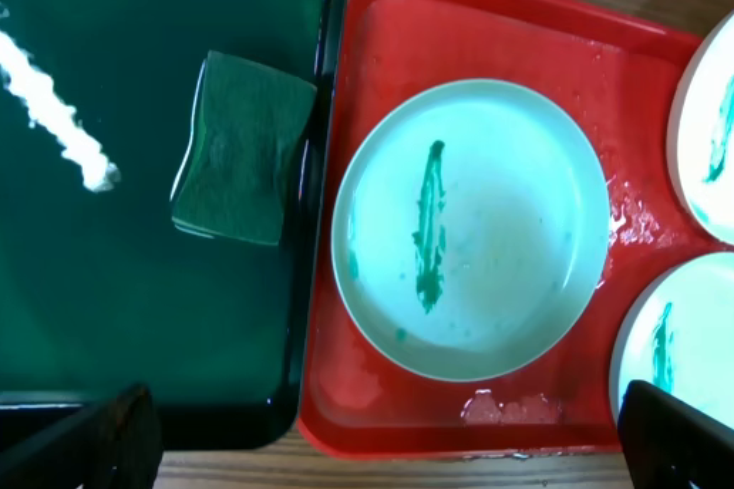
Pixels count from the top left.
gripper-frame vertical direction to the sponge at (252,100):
Up.
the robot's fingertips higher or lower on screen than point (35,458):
Higher.
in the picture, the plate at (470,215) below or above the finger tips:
Above.
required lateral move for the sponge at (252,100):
Left.
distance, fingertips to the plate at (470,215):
21.5cm.
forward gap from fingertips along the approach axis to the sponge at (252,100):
16.2cm.
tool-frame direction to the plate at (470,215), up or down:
Down.
